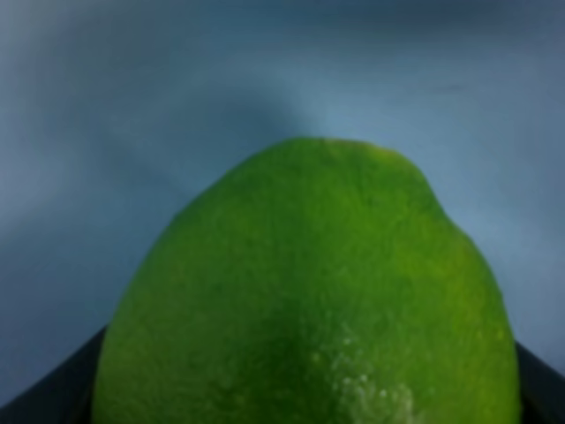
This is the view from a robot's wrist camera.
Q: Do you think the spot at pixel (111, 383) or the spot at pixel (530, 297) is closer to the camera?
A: the spot at pixel (111, 383)
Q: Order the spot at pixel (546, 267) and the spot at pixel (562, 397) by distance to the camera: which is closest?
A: the spot at pixel (562, 397)
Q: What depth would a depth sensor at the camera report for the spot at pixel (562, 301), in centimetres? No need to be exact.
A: around 15 centimeters
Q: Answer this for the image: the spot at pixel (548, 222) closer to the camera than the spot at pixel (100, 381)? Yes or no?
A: no
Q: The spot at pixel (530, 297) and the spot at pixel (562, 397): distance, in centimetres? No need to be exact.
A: around 8 centimeters
